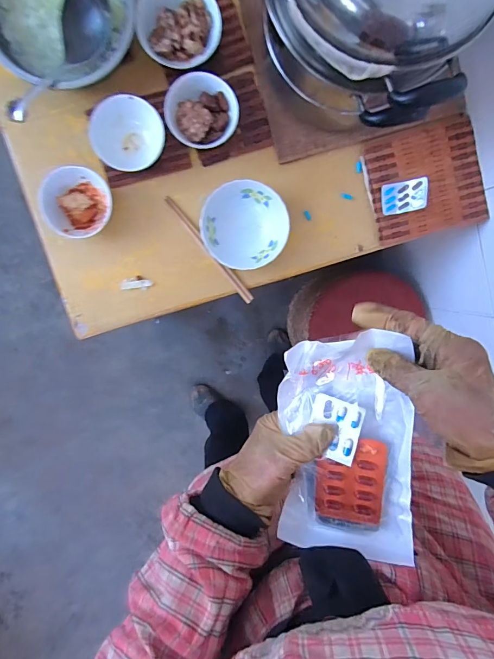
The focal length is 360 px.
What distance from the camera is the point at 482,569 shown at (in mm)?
341

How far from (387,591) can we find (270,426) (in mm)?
161

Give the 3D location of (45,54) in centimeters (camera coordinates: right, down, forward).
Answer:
(-30.6, -41.8, 55.1)

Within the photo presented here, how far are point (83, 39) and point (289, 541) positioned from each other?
72.1 cm

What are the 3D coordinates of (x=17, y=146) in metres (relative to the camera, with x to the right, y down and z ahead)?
(-0.381, -0.303, 0.601)

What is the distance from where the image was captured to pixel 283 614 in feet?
0.991

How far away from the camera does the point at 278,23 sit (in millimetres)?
457

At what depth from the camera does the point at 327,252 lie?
26.95 inches

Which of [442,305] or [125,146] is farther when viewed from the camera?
[442,305]

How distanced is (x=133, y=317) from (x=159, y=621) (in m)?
0.484

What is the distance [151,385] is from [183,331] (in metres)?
0.204

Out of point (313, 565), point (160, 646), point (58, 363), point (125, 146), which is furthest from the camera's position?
point (58, 363)

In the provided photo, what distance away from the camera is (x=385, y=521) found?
32.4cm

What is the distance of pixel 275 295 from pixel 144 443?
2.112 feet

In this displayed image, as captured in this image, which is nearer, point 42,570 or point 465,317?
point 465,317

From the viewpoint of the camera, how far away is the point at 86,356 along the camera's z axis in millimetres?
1124

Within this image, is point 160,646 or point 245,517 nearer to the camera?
point 160,646

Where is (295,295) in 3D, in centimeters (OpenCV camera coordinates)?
(14.7, -10.6, 110.9)

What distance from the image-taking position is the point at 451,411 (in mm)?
257

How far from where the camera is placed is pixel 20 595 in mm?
1200

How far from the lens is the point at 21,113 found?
1.721 ft

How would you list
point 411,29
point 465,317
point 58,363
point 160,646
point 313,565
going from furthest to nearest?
1. point 58,363
2. point 465,317
3. point 411,29
4. point 313,565
5. point 160,646

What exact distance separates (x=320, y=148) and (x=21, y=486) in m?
1.265
